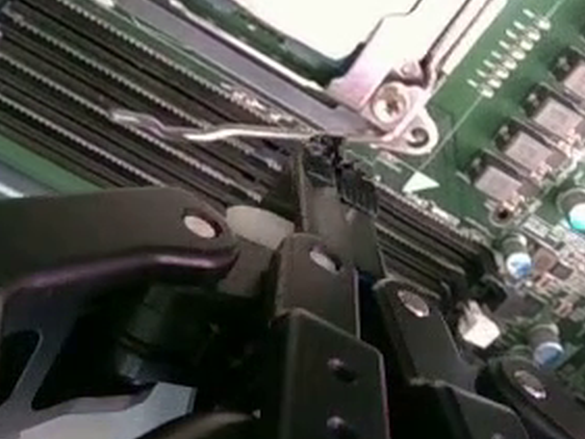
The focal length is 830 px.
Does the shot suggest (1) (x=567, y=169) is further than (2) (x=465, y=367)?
Yes

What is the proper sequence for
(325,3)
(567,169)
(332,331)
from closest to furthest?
(332,331)
(325,3)
(567,169)

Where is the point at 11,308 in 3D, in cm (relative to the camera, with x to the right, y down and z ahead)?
(-2.9, 0.9, 8.4)

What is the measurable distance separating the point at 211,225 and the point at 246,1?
0.078m

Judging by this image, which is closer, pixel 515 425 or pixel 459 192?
pixel 515 425

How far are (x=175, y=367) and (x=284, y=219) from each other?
0.039 m

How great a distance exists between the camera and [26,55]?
19.0 centimetres

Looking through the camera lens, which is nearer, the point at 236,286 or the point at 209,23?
the point at 236,286

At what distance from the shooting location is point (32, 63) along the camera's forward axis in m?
0.191

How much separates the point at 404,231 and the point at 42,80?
3.84 inches

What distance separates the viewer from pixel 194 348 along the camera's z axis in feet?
0.359

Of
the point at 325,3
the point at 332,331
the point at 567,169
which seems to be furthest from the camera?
the point at 567,169

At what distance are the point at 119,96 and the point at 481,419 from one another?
12.8 centimetres

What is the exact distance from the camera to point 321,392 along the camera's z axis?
0.287 ft

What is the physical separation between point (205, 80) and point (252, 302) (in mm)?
95

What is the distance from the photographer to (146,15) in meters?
0.186

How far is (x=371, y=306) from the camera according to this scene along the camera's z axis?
12.5cm

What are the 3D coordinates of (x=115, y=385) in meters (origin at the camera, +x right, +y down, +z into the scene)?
(-0.023, 0.022, 0.105)

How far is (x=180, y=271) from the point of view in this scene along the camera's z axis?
4.11 inches

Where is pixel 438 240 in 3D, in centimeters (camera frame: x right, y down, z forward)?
(3.8, 0.6, 21.6)

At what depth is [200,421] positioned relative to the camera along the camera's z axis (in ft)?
0.283

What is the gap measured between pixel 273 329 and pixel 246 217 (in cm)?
3.6

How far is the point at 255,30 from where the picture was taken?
0.188m
